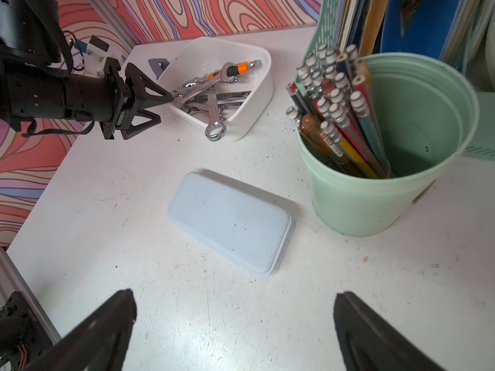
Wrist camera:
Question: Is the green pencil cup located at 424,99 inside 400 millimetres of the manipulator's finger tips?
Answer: Yes.

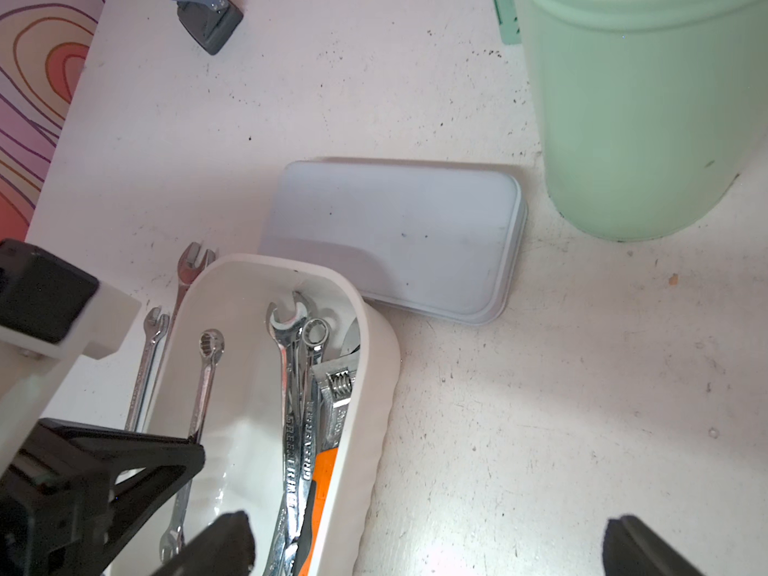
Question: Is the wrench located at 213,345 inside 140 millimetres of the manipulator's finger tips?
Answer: No.

